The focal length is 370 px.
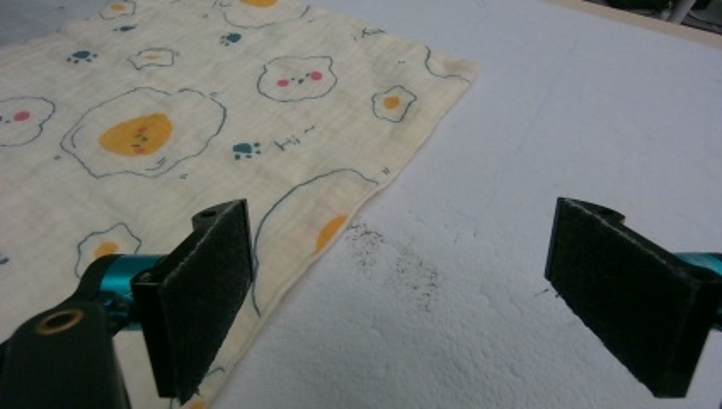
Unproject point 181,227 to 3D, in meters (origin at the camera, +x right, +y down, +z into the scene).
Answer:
(-0.083, 0.011, 0.170)

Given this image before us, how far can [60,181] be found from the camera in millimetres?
187

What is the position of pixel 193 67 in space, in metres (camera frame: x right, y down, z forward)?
(-0.114, -0.093, 0.250)

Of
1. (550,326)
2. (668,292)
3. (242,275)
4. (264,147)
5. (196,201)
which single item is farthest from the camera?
(264,147)

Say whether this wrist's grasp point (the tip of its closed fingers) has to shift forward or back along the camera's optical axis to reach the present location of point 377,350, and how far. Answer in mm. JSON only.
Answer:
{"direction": "forward", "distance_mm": 26}

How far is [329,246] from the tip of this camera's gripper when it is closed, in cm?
5.9

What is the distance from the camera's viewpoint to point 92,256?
0.527 feet

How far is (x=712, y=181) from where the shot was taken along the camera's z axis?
193mm

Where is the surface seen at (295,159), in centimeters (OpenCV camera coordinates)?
(-3.5, -2.4, 19.8)

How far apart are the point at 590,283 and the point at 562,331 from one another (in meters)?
0.07

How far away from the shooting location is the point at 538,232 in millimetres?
171

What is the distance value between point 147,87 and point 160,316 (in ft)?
0.73

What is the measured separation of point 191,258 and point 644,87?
29.2 centimetres

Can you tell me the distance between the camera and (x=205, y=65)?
0.827ft

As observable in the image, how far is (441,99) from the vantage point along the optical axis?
0.23 meters

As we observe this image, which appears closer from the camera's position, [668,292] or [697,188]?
[668,292]

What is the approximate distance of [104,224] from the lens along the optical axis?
17.1 centimetres

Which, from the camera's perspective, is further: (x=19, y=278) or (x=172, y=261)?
(x=19, y=278)

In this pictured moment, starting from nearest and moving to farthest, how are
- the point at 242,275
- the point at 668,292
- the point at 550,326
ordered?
1. the point at 668,292
2. the point at 242,275
3. the point at 550,326

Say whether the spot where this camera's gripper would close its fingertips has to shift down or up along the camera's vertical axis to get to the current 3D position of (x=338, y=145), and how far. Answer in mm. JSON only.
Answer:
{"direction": "up", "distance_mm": 39}

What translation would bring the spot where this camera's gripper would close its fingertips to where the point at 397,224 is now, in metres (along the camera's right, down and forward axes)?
(0.008, 0.003, 0.061)

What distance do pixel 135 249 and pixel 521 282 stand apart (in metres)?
0.17

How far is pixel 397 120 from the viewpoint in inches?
8.61

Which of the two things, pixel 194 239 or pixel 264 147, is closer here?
pixel 194 239

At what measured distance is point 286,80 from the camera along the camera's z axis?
24.1cm

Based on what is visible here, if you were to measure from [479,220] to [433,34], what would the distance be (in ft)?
0.56

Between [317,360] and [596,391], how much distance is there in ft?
0.33
